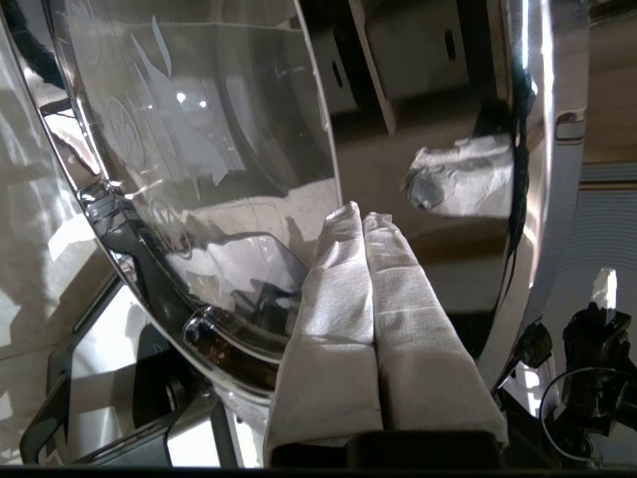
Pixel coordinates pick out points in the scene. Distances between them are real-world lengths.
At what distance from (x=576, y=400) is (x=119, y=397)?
643 millimetres

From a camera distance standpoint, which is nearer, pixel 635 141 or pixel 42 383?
pixel 42 383

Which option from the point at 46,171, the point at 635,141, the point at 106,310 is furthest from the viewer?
the point at 635,141

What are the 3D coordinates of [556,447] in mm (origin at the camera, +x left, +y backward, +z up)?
(-321, -572, -281)

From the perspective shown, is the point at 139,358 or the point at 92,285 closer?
the point at 139,358

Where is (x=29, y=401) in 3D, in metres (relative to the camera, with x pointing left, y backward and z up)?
(0.526, -0.780, -0.297)

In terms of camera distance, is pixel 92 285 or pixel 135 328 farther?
pixel 92 285

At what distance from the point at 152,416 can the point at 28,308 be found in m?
0.313

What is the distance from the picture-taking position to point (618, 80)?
120.4cm

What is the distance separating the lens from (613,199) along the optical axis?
1.189 m

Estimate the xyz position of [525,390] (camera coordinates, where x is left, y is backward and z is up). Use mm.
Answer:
(-314, -644, -228)

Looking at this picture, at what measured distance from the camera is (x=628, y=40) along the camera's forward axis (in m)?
1.170

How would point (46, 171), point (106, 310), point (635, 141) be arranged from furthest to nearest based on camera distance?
point (635, 141) → point (46, 171) → point (106, 310)

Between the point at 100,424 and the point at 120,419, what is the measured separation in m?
0.027

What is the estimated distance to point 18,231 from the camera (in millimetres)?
743

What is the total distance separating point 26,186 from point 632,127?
145.4 cm

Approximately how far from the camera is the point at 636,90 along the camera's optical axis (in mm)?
1174

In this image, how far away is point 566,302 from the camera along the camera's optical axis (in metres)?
1.316

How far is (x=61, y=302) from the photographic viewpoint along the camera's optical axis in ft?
2.603

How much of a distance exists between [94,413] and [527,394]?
63.9cm

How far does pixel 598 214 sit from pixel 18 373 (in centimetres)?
144.3

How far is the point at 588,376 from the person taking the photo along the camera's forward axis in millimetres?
548

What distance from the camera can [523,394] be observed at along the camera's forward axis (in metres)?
0.645
